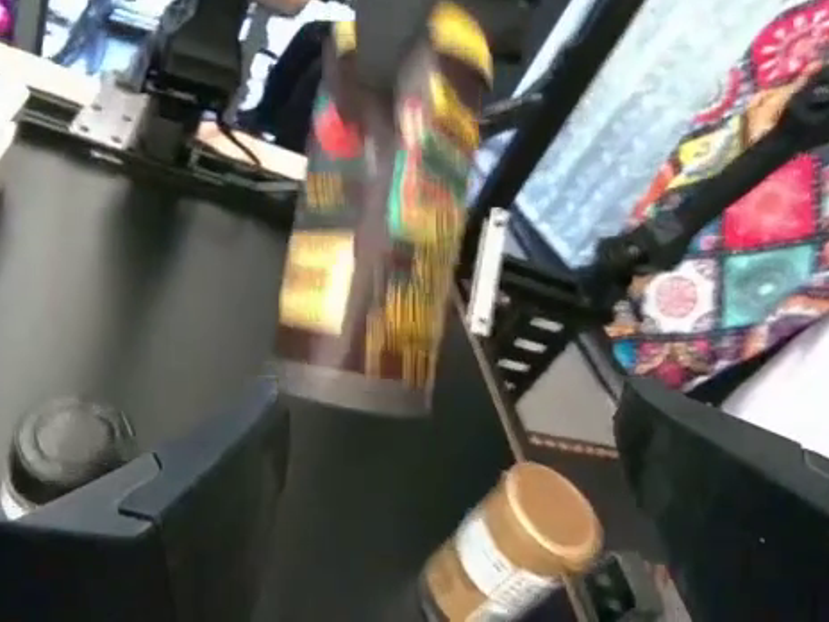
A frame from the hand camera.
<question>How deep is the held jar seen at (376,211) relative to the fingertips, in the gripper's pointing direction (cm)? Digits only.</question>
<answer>6.1</answer>
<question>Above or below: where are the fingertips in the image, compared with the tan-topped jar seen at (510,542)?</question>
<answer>above</answer>
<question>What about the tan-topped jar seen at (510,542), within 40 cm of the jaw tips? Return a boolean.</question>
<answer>true</answer>
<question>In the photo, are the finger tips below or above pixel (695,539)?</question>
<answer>above</answer>
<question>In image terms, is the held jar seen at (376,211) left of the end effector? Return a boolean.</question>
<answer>true</answer>
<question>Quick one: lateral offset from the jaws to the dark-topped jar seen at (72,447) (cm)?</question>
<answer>left: 13.8</answer>
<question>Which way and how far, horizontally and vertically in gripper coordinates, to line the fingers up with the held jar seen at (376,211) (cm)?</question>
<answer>left: 1.7, then up: 2.5</answer>
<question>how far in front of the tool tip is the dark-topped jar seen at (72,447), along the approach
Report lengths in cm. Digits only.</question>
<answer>9.5</answer>
